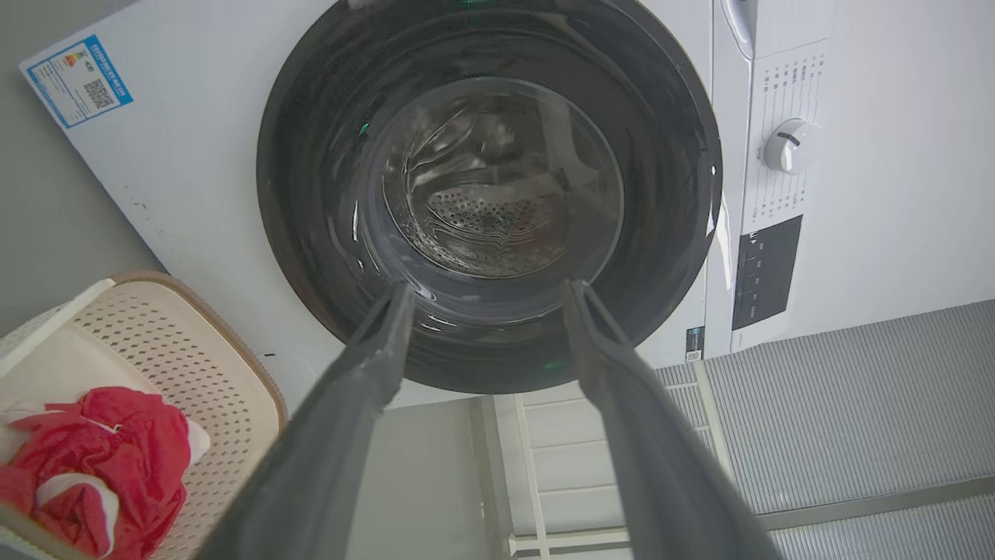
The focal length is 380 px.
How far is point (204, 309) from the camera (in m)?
0.434
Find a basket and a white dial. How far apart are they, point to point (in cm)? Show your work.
Basket: pixel (136, 337), depth ≈ 44.1 cm
White dial: pixel (793, 150), depth ≈ 40.2 cm
Difference across the image ≈ 78.1 cm
Depth difference = 44.1 - 40.2 = 3.9 cm
Distance = √(difference across the image² + depth difference²) = √(78.1² + 3.9²) = 78.2 cm
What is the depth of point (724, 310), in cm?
52.0
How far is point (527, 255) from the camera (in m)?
0.537
